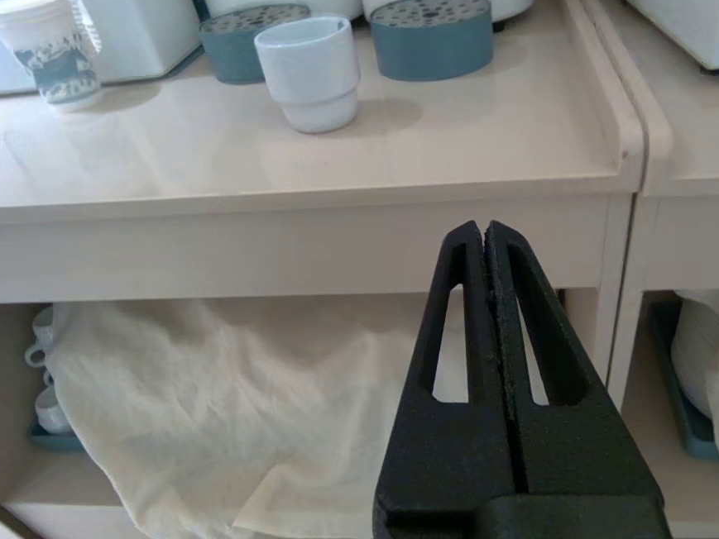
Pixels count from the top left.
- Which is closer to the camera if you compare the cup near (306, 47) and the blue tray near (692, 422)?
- The cup is nearer.
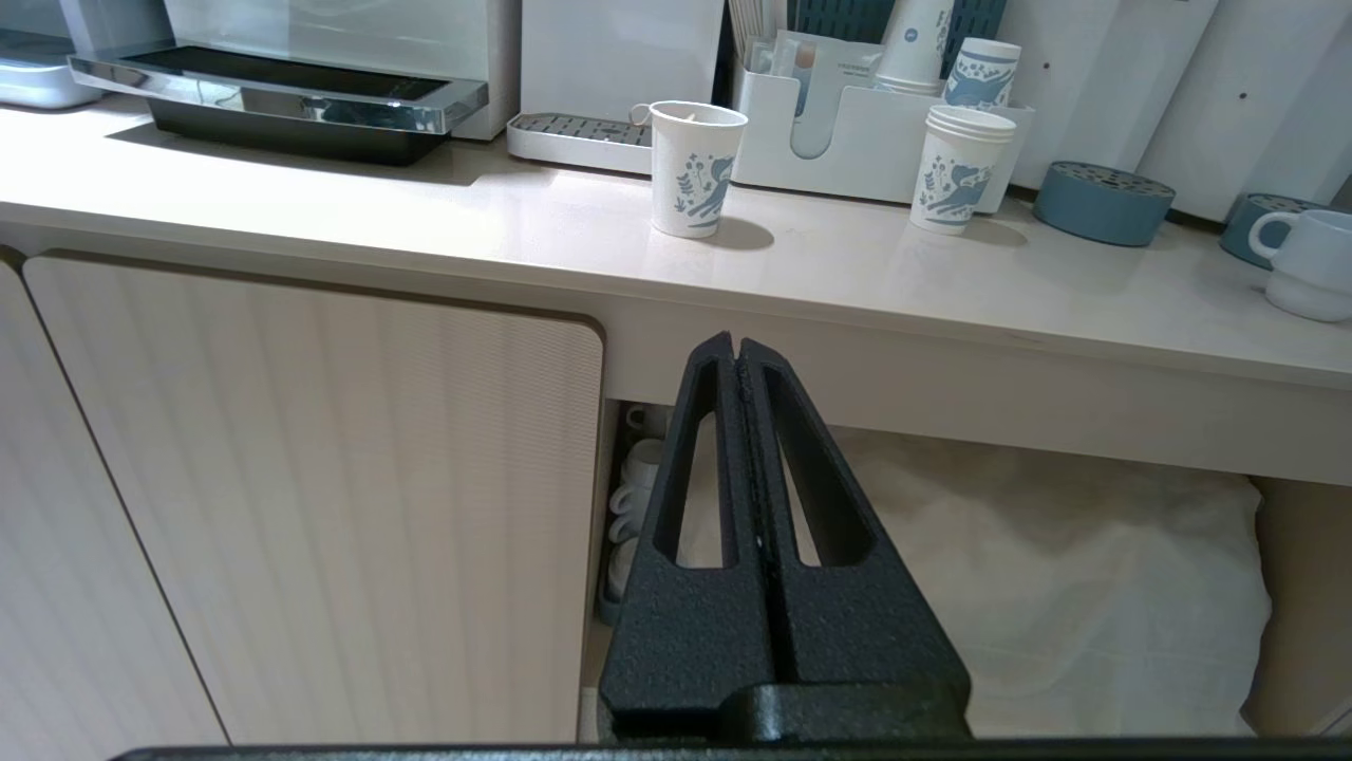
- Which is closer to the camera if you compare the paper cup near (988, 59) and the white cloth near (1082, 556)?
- The paper cup is nearer.
